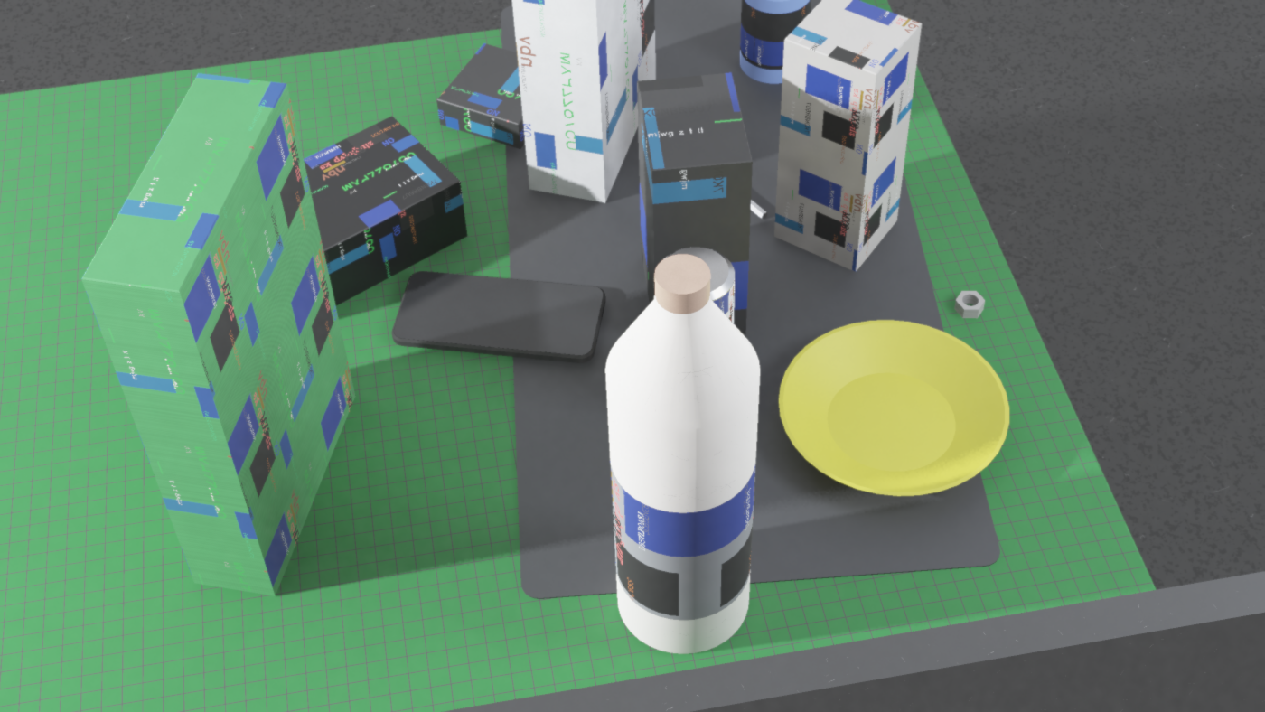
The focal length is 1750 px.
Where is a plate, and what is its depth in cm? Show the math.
Position in the image: (894, 407)
Endpoints: (780, 396), (1008, 420)
Apparent size = √((1008 - 780)² + (420 - 396)²) = 229 px
Physical size ≈ 16.2 cm
Depth = focal length × physical size / apparent size = 1750 × 16.2 / 229 = 123.8 cm
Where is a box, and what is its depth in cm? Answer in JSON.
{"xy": [486, 98], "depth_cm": 147.6}
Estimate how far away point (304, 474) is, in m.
1.21
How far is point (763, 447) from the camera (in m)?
1.26
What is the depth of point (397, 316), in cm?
134.1
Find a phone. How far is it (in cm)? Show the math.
Position in the image: (500, 316)
Endpoints: (399, 306), (600, 326)
Apparent size = √((600 - 399)² + (326 - 306)²) = 202 px
Physical size ≈ 15.6 cm
Depth = focal length × physical size / apparent size = 1750 × 15.6 / 202 = 135.1 cm
